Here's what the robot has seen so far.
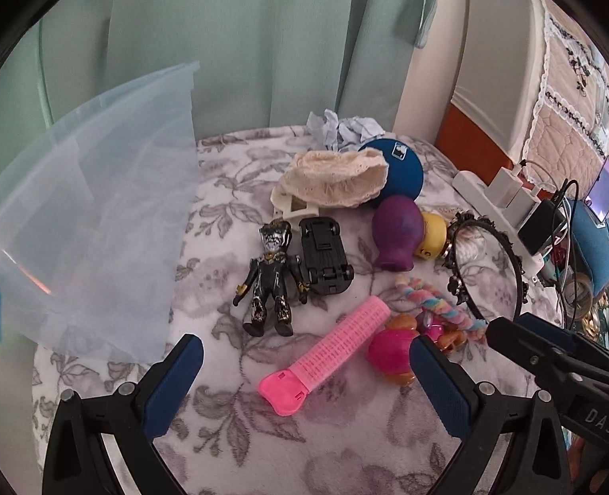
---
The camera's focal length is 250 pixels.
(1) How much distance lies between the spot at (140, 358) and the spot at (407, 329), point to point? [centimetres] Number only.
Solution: 19.3
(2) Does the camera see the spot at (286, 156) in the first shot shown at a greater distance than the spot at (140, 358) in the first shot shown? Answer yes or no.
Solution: yes
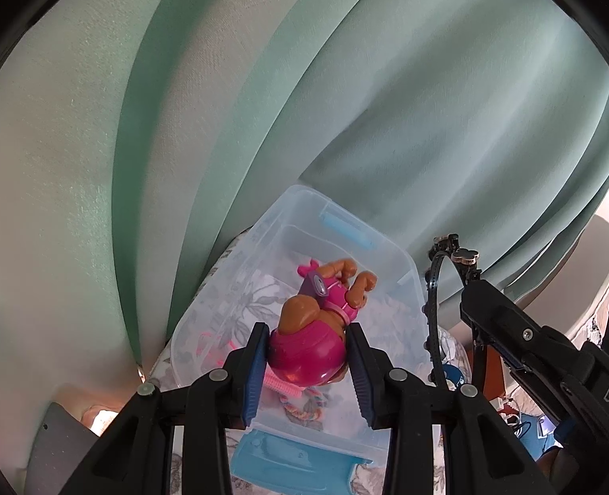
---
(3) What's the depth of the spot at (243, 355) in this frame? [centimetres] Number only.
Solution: 8.5
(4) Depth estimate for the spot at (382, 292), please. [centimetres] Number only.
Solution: 33.6
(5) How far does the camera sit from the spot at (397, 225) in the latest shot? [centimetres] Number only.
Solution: 43.4
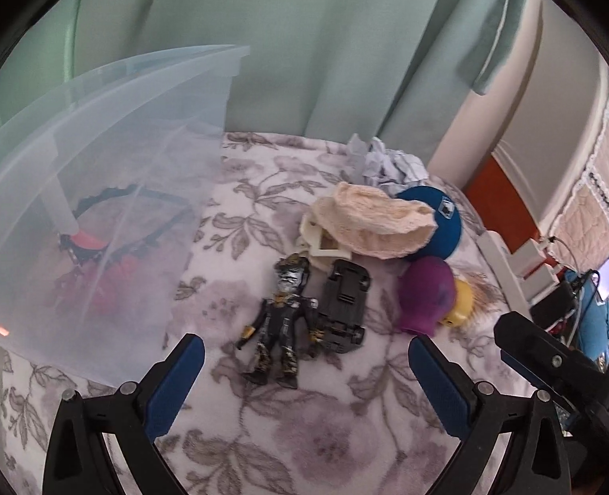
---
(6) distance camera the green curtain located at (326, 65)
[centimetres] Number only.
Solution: 26.1
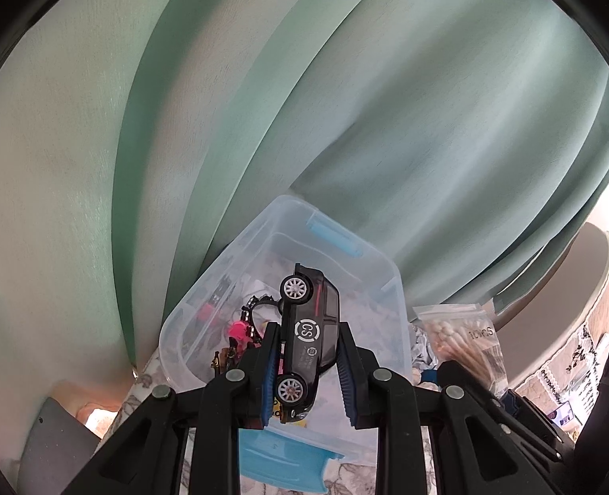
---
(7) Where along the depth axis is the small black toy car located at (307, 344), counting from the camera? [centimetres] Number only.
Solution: 9.1
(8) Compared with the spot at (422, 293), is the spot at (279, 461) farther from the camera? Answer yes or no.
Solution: no
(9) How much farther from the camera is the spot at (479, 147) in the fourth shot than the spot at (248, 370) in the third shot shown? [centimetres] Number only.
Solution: 13.9
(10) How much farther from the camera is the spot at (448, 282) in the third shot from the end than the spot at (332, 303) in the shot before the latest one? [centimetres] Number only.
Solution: 28.8
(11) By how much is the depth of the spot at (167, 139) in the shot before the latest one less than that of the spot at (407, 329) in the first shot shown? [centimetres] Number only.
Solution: 4.1
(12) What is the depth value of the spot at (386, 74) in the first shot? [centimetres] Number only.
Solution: 29.0
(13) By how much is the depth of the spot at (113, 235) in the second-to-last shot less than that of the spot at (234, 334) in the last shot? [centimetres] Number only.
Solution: 21.5
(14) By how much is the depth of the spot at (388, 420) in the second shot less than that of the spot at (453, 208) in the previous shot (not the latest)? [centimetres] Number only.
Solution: 13.8
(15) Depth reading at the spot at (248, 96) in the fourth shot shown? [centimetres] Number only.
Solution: 23.8
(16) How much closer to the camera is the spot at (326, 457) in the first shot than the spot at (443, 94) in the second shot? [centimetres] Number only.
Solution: 15.3
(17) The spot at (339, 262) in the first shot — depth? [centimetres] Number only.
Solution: 19.2
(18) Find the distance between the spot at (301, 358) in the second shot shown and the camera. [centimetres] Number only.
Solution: 9.3
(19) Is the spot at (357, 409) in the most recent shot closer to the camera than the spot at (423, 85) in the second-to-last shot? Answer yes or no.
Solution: yes
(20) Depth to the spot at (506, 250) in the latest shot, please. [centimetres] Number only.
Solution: 37.0
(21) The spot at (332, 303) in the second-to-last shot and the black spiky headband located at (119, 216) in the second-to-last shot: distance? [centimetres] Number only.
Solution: 14.5
